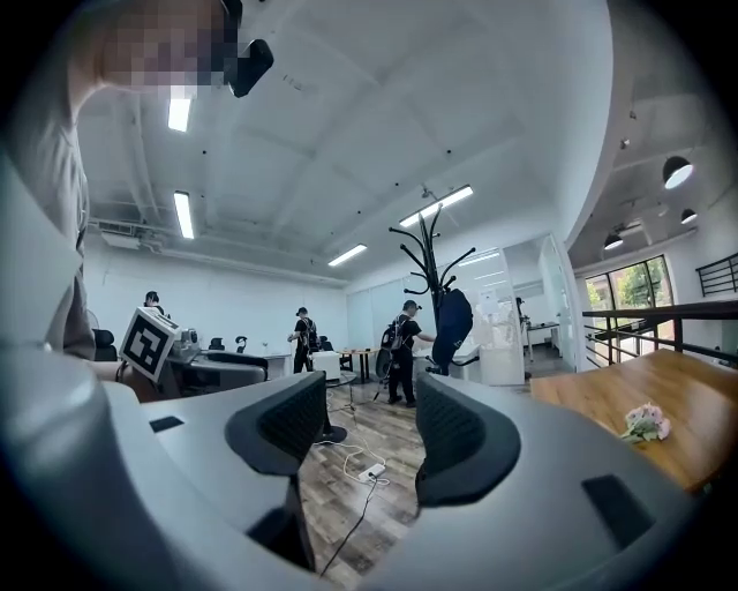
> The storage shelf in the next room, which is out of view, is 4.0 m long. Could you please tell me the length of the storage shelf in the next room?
4.0 m
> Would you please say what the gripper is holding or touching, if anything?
The gripper isn't holding anything; its jaws are open and empty.
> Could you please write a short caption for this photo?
Fisheye gripper view of a bright office
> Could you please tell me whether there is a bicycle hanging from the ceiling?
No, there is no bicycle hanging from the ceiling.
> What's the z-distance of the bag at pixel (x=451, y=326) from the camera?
The distance from the camera to the bag at pixel (x=451, y=326) is 0.55 metres.
